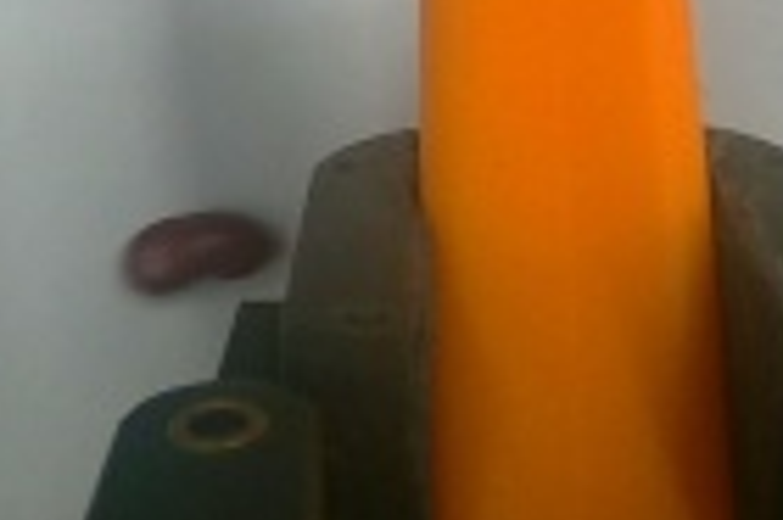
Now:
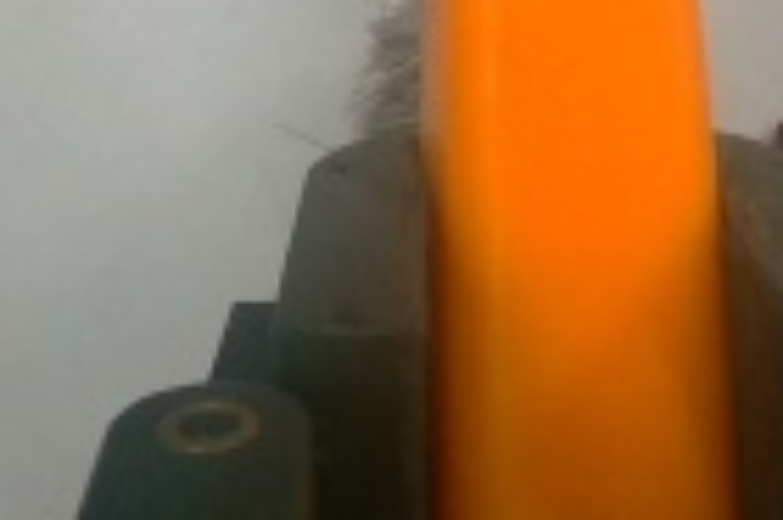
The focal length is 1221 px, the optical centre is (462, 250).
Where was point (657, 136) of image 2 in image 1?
moved
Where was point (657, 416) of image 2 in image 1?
moved
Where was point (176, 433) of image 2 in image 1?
on the gripper
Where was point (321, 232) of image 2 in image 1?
on the gripper
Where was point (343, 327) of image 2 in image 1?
on the gripper
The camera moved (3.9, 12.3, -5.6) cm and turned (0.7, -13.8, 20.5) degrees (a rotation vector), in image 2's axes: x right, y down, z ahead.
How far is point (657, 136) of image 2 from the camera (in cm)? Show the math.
In image 1: it moved, so can't triangulate
Depth ~ 8.8 cm
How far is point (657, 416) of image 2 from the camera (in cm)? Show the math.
In image 1: it moved, so can't triangulate
Depth ~ 8.5 cm
